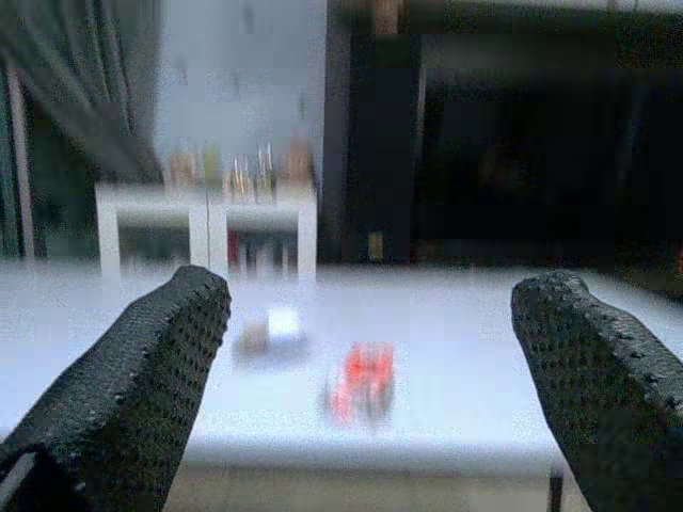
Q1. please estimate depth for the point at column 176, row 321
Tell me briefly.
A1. 0.075 m, roughly.

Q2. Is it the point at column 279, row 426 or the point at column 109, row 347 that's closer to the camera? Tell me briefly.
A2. The point at column 109, row 347 is in front.

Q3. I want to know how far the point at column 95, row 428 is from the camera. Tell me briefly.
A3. Roughly 0.054 m from the viewpoint.

